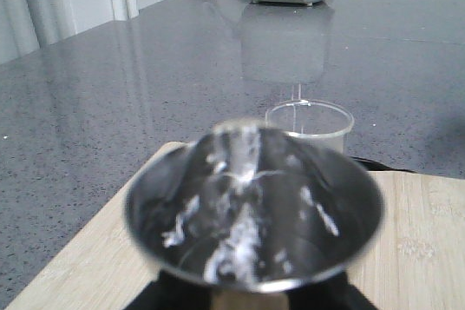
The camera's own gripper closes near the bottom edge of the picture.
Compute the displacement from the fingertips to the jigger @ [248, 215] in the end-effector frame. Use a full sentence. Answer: Using the gripper's own axes, the move from the fingertips to the jigger @ [248, 215] is 0.0cm to the left, 2.4cm up and 0.4cm forward.
